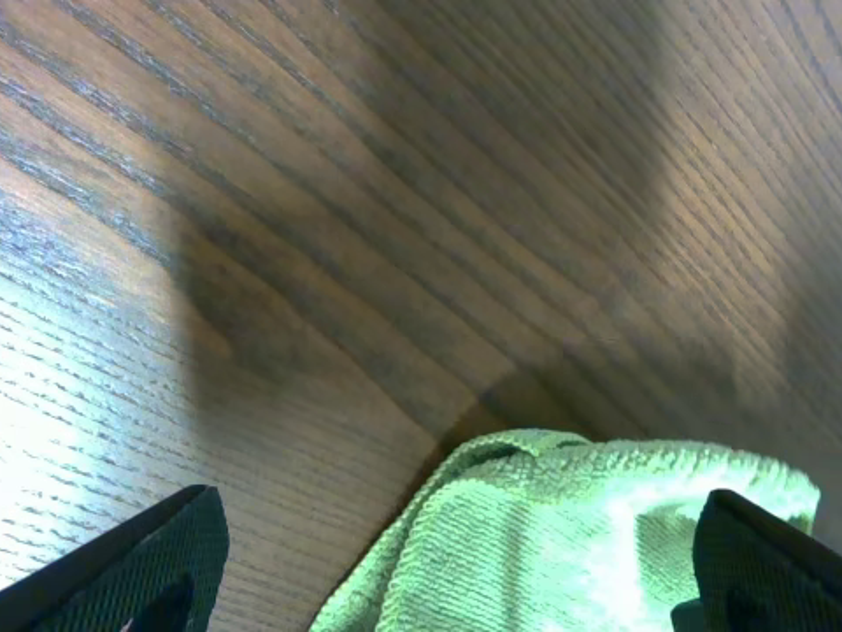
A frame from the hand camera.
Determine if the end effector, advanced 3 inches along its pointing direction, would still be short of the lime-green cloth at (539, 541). no
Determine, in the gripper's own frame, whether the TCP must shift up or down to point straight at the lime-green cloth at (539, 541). down
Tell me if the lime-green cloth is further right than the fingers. yes
